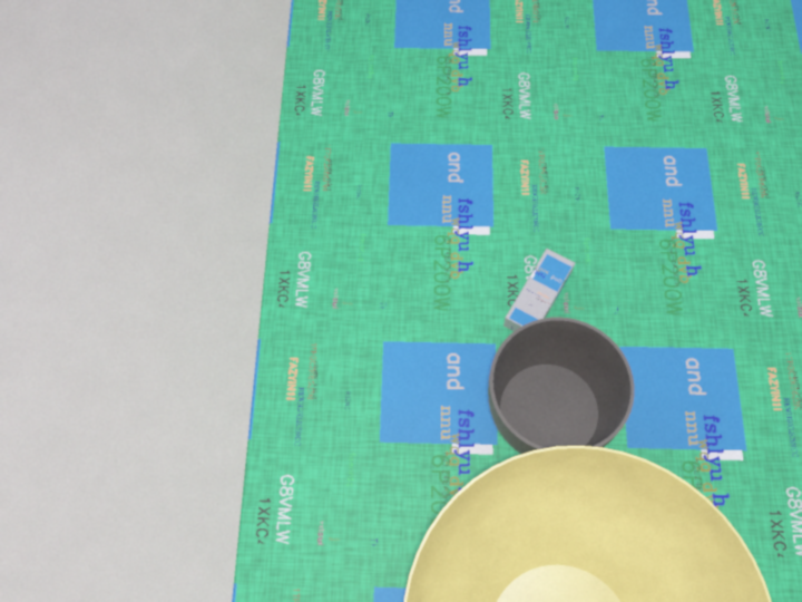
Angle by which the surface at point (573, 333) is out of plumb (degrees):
3
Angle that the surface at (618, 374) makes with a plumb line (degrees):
4
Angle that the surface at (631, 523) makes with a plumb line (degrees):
34
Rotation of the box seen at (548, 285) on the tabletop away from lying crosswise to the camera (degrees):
59
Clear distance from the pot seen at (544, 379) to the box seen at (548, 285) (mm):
16
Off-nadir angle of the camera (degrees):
24
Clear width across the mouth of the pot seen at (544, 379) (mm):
103
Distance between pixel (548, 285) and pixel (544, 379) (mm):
82
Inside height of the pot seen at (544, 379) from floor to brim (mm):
69
